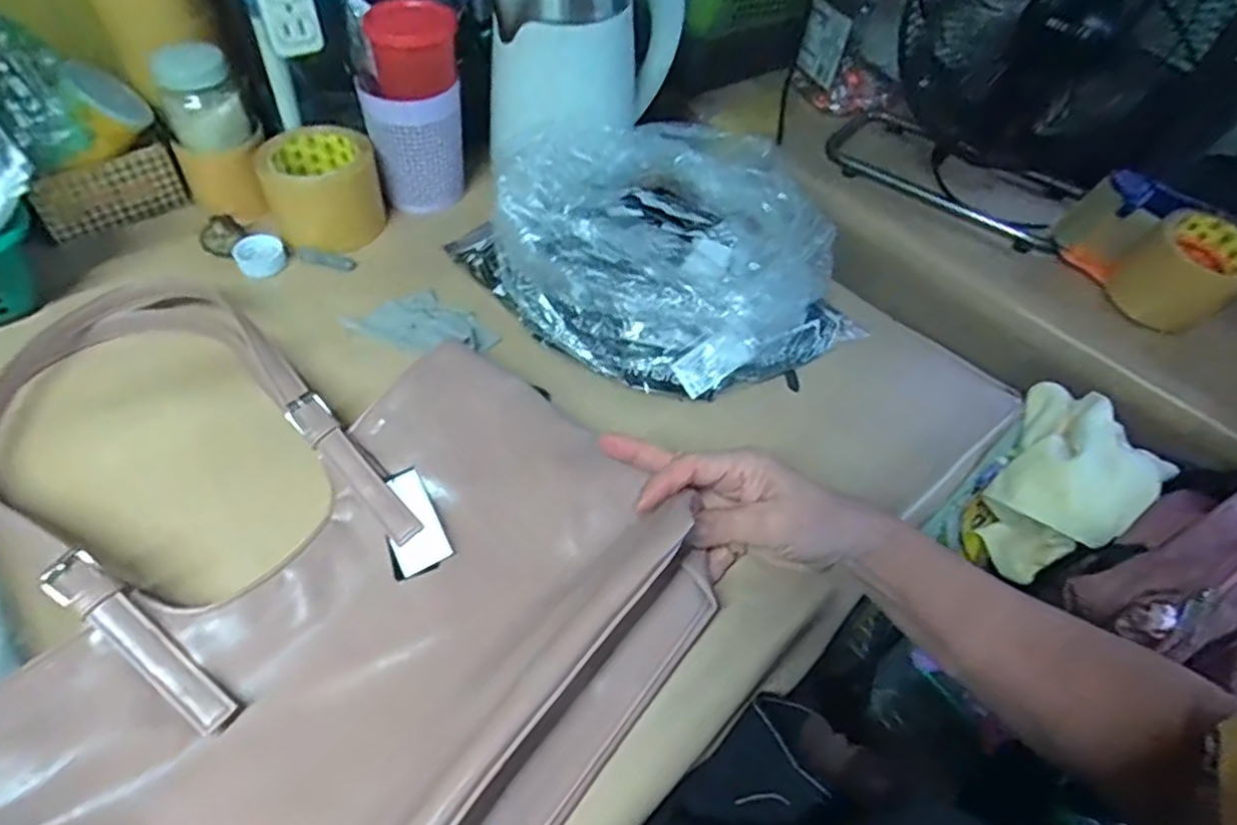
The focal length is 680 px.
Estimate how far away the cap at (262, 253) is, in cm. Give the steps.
Edges: (231, 256), (288, 256)
Actual size ≈ 5.1 cm
Size in the image = 288 - 231 = 57 px
Distance from the camera = focal length * actual size / size in the image = 680 * 5.1 / 57 = 60.8 cm
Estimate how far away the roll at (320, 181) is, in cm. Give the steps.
Edges: (261, 189), (382, 189)
Actual size ≈ 11.3 cm
Size in the image = 382 - 261 = 121 px
Distance from the camera = focal length * actual size / size in the image = 680 * 11.3 / 121 = 63.5 cm
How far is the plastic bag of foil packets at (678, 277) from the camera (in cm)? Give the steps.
Edges: (446, 249), (832, 249)
Actual size ≈ 32.0 cm
Size in the image = 832 - 446 = 386 px
Distance from the camera = focal length * actual size / size in the image = 680 * 32.0 / 386 = 56.4 cm
